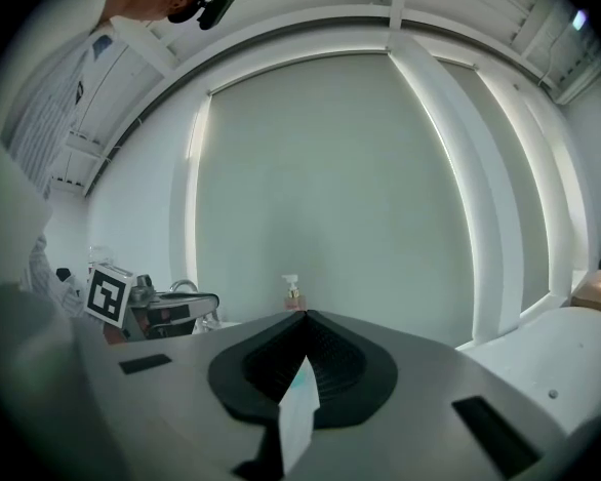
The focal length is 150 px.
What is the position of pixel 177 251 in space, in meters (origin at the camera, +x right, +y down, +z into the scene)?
(-0.701, 0.068, 0.764)

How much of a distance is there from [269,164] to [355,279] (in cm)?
73.5

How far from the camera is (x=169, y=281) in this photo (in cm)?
70.6

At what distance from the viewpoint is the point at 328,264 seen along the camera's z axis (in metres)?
0.69

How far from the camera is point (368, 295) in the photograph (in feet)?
2.12

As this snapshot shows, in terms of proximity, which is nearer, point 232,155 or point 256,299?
point 256,299

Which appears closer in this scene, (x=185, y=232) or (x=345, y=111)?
(x=345, y=111)

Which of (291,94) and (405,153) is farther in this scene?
(291,94)

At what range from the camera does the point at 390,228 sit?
0.64m

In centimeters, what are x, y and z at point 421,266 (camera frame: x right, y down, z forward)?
(55.6, 12.3, 60.1)

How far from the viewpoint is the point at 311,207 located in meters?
0.72

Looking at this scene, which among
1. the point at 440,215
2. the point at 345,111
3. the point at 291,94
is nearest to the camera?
the point at 440,215

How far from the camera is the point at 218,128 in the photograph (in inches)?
35.61

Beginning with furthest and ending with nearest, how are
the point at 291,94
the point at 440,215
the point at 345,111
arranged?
1. the point at 291,94
2. the point at 345,111
3. the point at 440,215

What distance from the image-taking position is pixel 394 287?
623mm

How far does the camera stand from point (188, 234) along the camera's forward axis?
0.84 metres

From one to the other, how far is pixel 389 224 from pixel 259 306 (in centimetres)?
74.9

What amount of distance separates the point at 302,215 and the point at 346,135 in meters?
0.49

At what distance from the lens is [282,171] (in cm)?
76.8

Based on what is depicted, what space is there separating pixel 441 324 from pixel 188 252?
144.6cm

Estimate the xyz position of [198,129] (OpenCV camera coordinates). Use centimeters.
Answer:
(-78.8, -83.3, 90.8)

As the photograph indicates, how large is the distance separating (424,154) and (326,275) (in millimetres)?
811

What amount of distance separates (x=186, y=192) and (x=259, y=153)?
1.757ft
